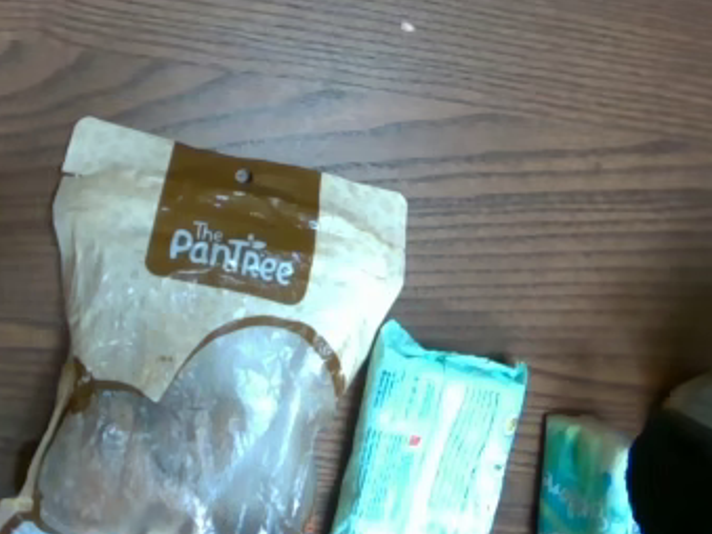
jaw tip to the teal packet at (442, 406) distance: 23.0 cm.
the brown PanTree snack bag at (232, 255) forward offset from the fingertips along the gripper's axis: 17.7 cm.
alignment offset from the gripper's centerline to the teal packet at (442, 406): 7.7 cm right / 14.2 cm down.
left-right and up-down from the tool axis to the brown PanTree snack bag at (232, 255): 1.5 cm left / 7.3 cm down.
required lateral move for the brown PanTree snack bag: Left.
